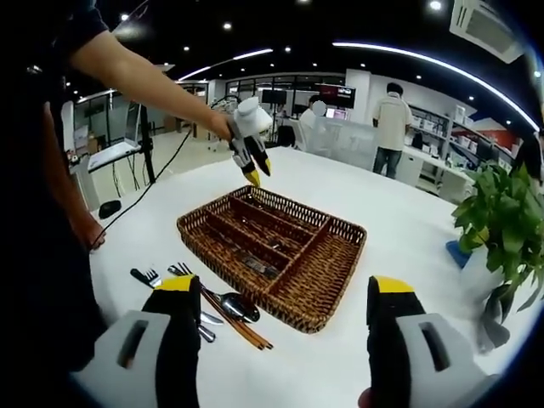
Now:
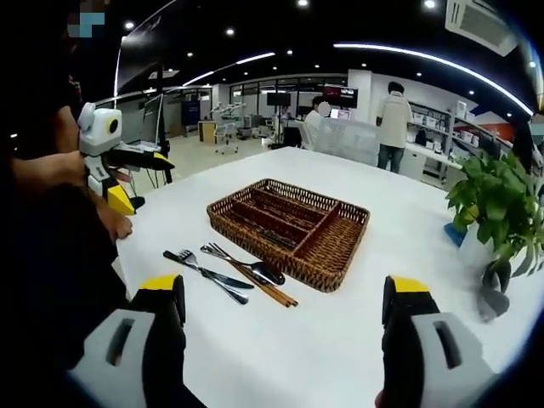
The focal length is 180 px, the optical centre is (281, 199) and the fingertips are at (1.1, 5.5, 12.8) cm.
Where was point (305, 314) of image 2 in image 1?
[282, 358]
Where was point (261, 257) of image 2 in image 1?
[233, 286]
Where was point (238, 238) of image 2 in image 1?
[208, 261]
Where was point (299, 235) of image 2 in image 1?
[280, 260]
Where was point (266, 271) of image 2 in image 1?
[238, 304]
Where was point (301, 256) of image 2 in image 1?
[280, 288]
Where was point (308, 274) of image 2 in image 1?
[286, 313]
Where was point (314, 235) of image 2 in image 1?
[299, 260]
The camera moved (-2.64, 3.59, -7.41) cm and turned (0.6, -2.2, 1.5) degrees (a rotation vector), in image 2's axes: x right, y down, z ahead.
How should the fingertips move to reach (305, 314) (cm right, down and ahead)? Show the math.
Same point in image 1: (282, 358)
Lens distortion: too large to triangulate
Estimated depth ≈ 24.7 cm
Right of the camera ≈ 4.0 cm
Down from the camera ≈ 18.7 cm
From the fingertips = (right, down, depth) - fingertips = (4.0, 18.7, 24.7) - (1.1, 5.5, 12.8) = (2.9, 13.2, 11.9) cm
If I closed now, would that point be between the fingertips? no
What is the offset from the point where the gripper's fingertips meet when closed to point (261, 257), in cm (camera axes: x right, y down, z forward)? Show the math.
Same point in image 1: (233, 286)
Lens distortion: too large to triangulate
Estimated depth ≈ 34.9 cm
Right of the camera ≈ -4.0 cm
Down from the camera ≈ 11.9 cm
From the fingertips = (right, down, depth) - fingertips = (-4.0, 11.9, 34.9) - (1.1, 5.5, 12.8) = (-5.1, 6.4, 22.1) cm
If I closed now, would that point be between the fingertips? no
